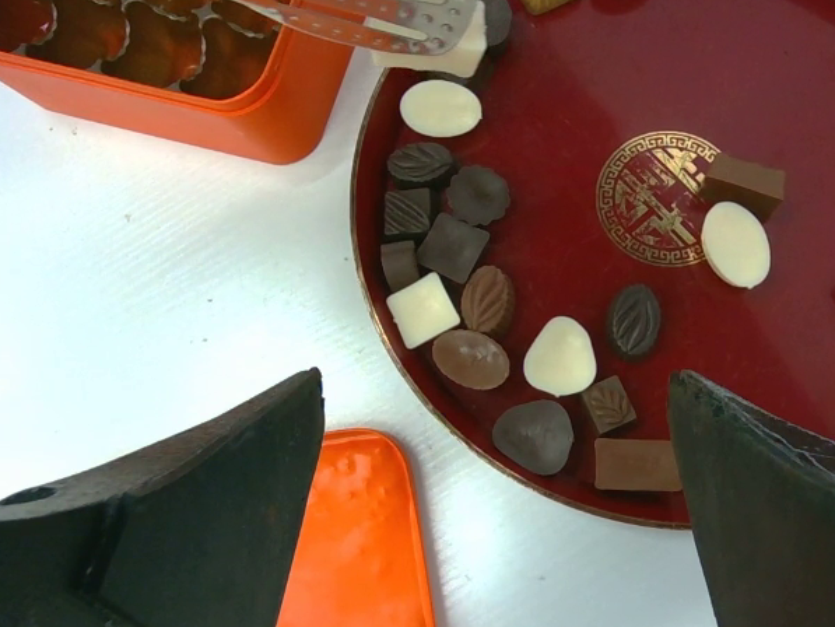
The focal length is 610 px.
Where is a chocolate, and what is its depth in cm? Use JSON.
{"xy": [533, 427], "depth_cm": 26.1}
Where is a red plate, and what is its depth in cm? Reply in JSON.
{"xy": [821, 74], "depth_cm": 30.0}
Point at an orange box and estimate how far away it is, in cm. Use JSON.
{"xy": [265, 126], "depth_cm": 28.7}
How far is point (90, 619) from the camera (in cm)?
6.6
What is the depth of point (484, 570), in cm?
27.2
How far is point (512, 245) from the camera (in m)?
0.295
